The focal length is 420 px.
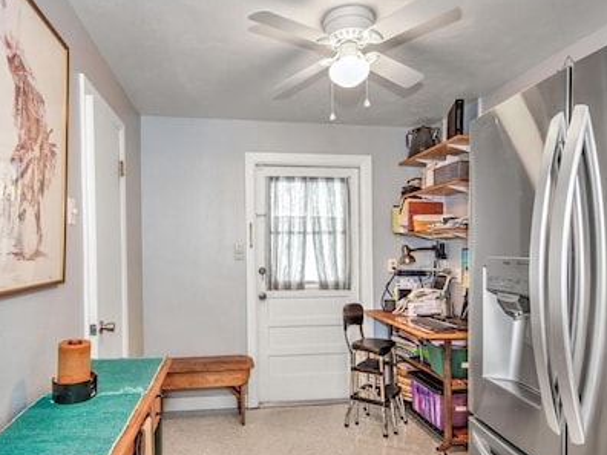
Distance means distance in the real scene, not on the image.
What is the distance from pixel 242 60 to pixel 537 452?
2.23 metres

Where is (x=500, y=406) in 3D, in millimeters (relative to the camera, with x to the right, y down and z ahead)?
(580, 535, 1242)

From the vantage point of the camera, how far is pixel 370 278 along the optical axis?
363 cm

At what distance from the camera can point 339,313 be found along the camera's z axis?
3637mm

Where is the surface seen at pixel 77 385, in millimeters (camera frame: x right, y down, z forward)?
(-711, 497, 1248)

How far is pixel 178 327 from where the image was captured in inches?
130

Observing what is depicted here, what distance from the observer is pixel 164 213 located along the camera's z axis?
3.35m

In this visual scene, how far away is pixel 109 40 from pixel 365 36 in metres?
1.28

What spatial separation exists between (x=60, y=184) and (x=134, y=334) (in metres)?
1.55

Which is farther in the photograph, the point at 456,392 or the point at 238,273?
the point at 238,273

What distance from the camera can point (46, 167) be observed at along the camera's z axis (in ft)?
4.72

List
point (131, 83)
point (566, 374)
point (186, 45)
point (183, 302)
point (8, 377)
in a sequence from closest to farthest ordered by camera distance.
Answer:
1. point (566, 374)
2. point (8, 377)
3. point (186, 45)
4. point (131, 83)
5. point (183, 302)

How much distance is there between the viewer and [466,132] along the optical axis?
3.00m

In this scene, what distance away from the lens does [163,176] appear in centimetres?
337

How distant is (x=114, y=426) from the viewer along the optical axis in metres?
1.08

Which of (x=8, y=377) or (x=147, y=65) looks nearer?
(x=8, y=377)

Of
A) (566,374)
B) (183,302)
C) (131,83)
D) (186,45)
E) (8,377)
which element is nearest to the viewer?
(566,374)

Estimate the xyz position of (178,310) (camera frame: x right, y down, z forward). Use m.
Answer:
(-1.02, 0.68, 3.32)

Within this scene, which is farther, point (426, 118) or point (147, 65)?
point (426, 118)

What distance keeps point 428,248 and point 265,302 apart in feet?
4.85

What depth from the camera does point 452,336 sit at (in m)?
2.67

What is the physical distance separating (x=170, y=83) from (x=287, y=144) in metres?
1.14

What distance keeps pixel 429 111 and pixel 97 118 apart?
2.43m
